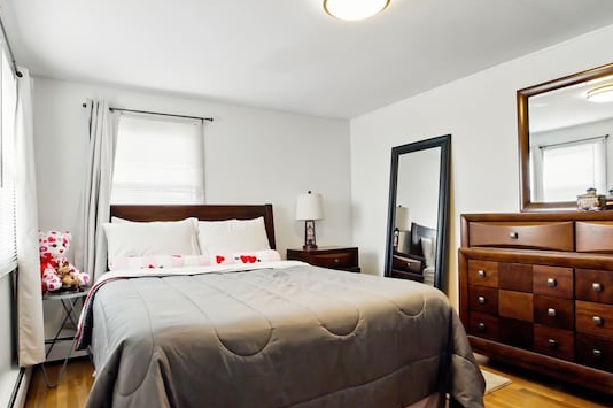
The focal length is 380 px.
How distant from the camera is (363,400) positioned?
1575 millimetres

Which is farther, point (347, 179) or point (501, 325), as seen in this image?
point (347, 179)

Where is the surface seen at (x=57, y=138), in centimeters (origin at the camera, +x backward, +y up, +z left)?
(-313, 56, 212)

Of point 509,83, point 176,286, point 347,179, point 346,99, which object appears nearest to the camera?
point 176,286

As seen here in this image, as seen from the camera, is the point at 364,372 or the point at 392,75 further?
the point at 392,75

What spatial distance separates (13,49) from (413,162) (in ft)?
11.5

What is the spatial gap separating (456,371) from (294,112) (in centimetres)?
326

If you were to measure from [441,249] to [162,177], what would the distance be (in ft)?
8.91

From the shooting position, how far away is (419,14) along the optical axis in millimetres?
2393

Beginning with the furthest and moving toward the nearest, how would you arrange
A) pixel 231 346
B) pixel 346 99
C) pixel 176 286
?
pixel 346 99, pixel 176 286, pixel 231 346

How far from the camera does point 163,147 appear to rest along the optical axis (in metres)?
3.61

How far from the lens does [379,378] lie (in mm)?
1642

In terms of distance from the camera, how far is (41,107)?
3089 mm

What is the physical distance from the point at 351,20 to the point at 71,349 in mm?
3193

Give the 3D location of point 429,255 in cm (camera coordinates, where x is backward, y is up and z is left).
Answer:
(-374, -50, -118)

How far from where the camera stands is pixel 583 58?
9.17ft

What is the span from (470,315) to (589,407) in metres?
0.84

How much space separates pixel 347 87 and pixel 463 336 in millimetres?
2500

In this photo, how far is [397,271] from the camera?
4.07 m

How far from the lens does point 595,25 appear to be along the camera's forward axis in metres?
2.66

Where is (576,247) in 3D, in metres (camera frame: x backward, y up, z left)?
(-2.42, -0.27, -1.63)

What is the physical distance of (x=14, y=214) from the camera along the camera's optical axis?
2.31 m
